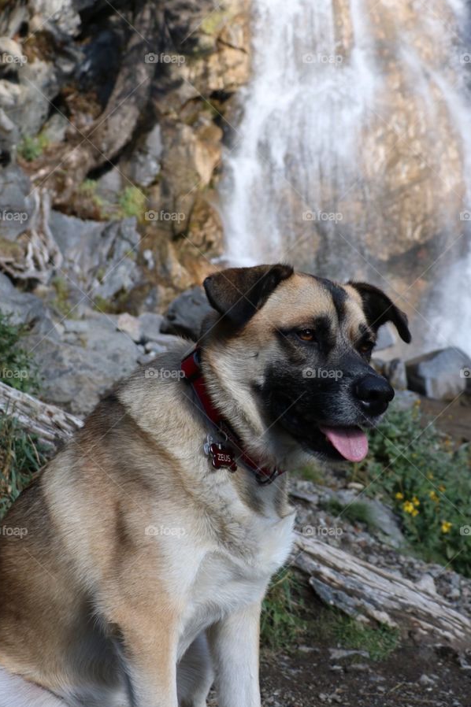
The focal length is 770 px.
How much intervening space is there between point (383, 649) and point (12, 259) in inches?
280

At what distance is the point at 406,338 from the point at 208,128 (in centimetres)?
1444

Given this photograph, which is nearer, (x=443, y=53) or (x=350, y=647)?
(x=350, y=647)

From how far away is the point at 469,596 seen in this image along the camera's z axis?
5.32 metres

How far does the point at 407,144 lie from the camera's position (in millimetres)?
17133

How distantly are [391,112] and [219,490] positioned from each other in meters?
16.2

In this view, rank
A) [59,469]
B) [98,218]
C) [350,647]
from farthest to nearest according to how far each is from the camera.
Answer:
1. [98,218]
2. [350,647]
3. [59,469]

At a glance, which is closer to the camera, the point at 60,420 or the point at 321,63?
the point at 60,420

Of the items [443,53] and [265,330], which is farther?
[443,53]

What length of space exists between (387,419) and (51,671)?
483 centimetres

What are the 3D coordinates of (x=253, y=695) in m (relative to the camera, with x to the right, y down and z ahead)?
(0.06, 1.19, 2.72)

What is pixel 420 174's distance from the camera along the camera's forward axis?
17129mm

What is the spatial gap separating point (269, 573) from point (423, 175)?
15.8 m

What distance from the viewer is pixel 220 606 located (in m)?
2.57

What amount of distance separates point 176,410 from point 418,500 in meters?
4.16

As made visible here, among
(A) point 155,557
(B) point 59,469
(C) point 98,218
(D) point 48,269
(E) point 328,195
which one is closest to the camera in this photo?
(A) point 155,557

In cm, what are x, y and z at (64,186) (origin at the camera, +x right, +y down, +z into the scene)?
(-295, -289, 1328)

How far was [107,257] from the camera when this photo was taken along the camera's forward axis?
526 inches

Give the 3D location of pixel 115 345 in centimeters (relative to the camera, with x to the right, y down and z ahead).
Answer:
(-129, -9, 835)

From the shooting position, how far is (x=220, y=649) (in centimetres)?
276

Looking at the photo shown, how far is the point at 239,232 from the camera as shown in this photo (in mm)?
16259

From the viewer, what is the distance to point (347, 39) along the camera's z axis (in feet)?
57.8

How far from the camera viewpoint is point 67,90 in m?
13.7
